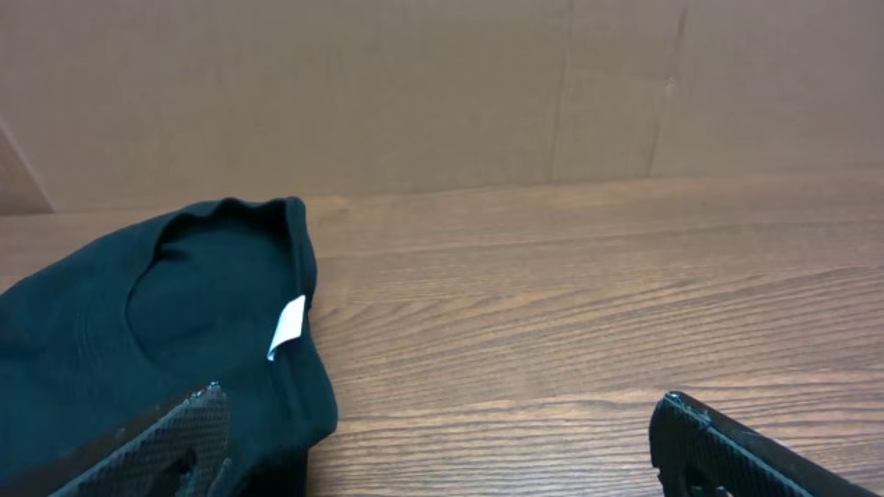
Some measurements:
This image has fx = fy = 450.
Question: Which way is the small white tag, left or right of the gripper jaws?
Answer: Left for the small white tag.

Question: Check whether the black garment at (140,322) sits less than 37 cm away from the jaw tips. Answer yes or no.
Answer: Yes

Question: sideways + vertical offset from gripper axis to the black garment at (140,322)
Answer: It's 16.3 cm left and 6.9 cm down in the gripper's frame.

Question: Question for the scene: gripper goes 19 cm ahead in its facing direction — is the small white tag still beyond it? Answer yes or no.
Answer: No

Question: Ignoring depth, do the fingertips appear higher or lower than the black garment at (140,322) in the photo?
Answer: The fingertips are lower in the photo.

